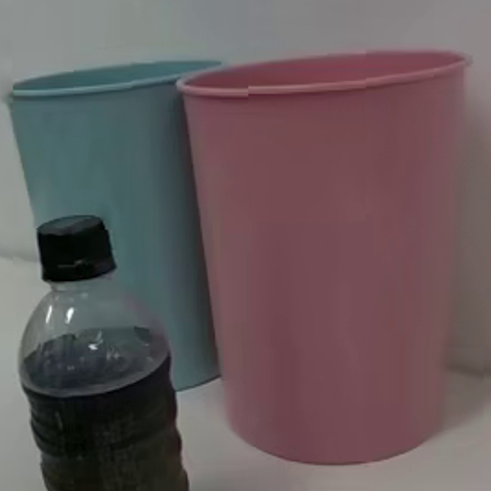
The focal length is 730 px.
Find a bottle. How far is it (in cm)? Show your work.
Position in the image: (100, 394)
Edge pixels: (32, 418), (176, 397)
Span in the image = √((176 − 32)² + (418 − 397)²) = 146 px
Physical span ≈ 6.5 cm
Depth = focal length × physical span / span in the image = 730 × 6.5 / 146 = 32.5 cm
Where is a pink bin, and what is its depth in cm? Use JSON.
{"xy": [328, 223], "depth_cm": 37.5}
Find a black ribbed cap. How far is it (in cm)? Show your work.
Position in the image: (67, 247)
Edge pixels: (39, 254), (110, 242)
Span in the image = √((110 − 39)² + (254 − 242)²) = 72 px
Physical span ≈ 3.0 cm
Depth = focal length × physical span / span in the image = 730 × 3.0 / 72 = 30.4 cm
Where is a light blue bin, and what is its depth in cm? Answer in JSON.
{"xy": [125, 149], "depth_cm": 45.7}
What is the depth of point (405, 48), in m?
0.464
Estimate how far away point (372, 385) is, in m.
0.419
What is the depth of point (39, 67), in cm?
70.8
